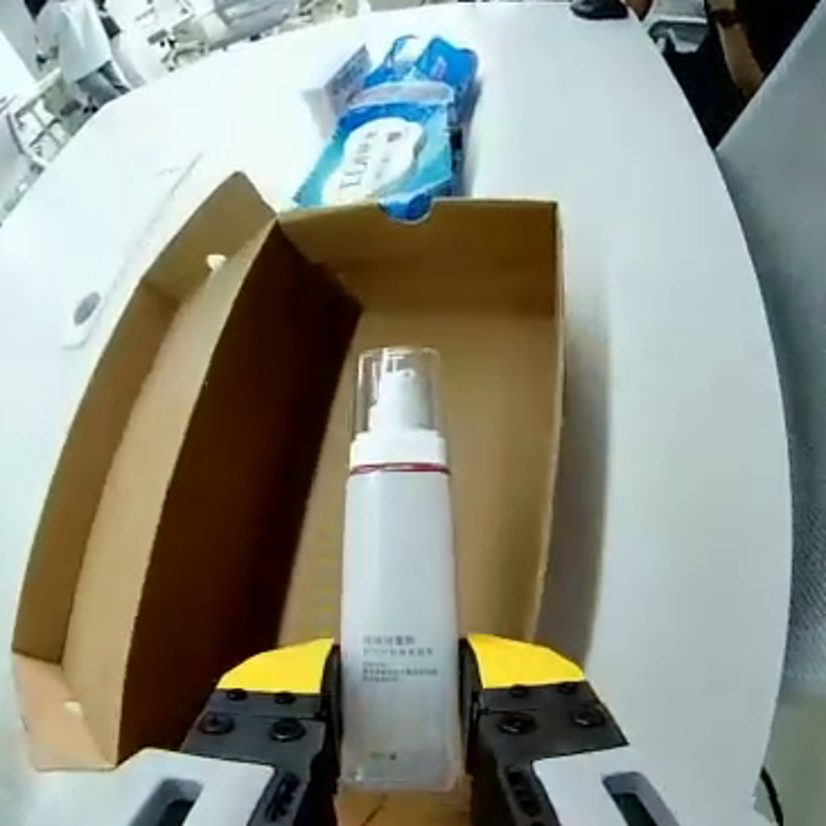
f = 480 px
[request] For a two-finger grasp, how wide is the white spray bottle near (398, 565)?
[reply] 2.6 centimeters
